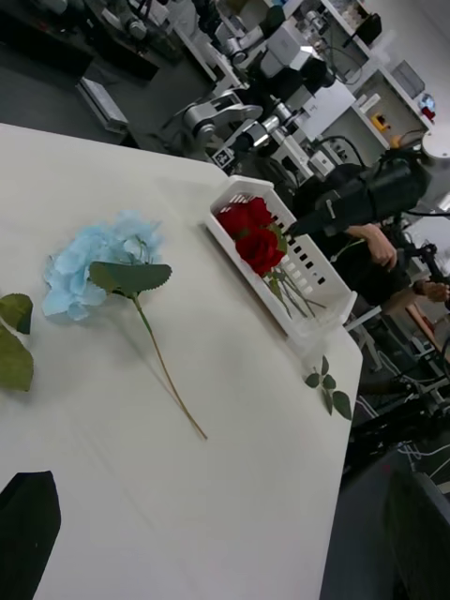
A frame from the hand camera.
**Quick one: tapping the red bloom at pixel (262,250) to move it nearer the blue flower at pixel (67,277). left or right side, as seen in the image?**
right

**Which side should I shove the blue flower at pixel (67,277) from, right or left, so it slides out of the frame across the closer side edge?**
right

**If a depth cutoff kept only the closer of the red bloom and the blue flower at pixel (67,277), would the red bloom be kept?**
no

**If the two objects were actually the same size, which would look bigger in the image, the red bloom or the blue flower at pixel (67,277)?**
the blue flower

